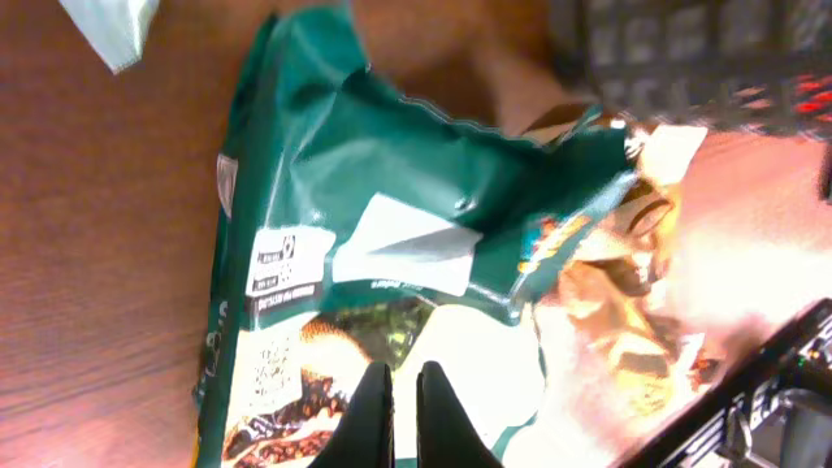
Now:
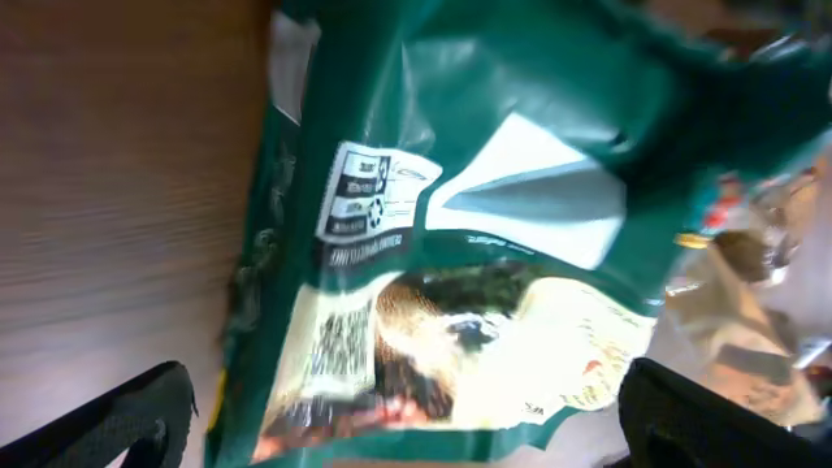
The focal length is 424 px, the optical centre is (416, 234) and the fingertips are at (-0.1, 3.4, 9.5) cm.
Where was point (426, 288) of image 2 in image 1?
[339, 323]
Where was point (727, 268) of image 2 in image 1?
[614, 289]
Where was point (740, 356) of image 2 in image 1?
[635, 360]
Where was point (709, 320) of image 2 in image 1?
[610, 334]
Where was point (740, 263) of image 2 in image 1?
[625, 283]
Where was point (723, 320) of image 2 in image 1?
[619, 332]
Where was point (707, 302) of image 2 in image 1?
[606, 319]
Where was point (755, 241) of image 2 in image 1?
[630, 264]
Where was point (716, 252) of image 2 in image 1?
[605, 277]
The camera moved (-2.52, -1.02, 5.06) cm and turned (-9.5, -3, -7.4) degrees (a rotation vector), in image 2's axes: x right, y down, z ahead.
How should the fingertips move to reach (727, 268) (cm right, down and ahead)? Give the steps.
Match in image 1: (614, 289)
Lens distortion: small
With the camera's turn undone = (614, 289) rotated by (9.5, 3, 7.4) degrees = (635, 246)
Shift in x = 635 - 727 = -92 px
Pixels from centre = 635 - 416 = 219 px
Depth = (focal length · move right - pixels from centre · move ahead) / shift = (424 · (-2.52) - 219 · 5.06) / (-92) = (-1068.48 - 1108.14) / (-92) = -2176.62 / (-92) = 23.7 cm
Right of the camera ≈ 17.6 cm
Down from the camera ≈ 1.9 cm
From the fingertips = (right, down, depth) - fingertips = (17.6, 1.9, 23.7) - (-0.1, 3.4, 9.5) = (17.7, -1.5, 14.2) cm
Would closing now pinch that exact spot? no
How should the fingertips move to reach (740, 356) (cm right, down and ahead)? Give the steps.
Match in image 1: (635, 360)
Lens distortion: small
With the camera's turn undone = (635, 360) rotated by (9.5, 3, 7.4) degrees = (641, 317)
Shift in x = 641 - 740 = -99 px
Pixels from centre = 641 - 416 = 225 px
Depth = (focal length · move right - pixels from centre · move ahead) / shift = (424 · (-2.52) - 225 · 5.06) / (-99) = (-1068.48 - 1138.5) / (-99) = -2206.98 / (-99) = 22.3 cm
Right of the camera ≈ 17.3 cm
Down from the camera ≈ 6.5 cm
From the fingertips = (right, down, depth) - fingertips = (17.3, 6.5, 22.3) - (-0.1, 3.4, 9.5) = (17.4, 3.1, 12.8) cm
Would closing now pinch that exact spot? no
